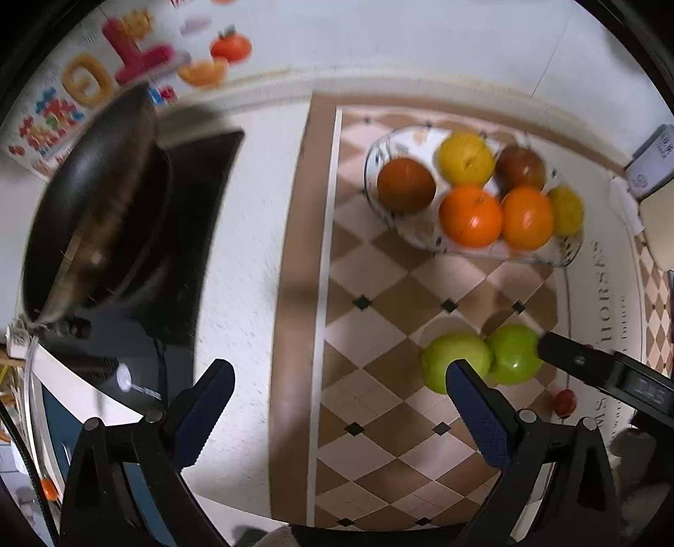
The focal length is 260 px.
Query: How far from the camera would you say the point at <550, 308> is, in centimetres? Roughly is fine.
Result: 22 centimetres, roughly.
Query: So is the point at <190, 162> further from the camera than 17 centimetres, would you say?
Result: yes
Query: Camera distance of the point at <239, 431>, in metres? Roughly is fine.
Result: Roughly 0.22 metres from the viewpoint.
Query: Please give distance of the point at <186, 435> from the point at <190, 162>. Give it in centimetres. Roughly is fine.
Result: Somewhere around 37 centimetres.
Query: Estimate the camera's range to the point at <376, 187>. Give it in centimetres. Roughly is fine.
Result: Its depth is about 24 centimetres.
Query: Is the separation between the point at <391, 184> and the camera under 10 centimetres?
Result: no
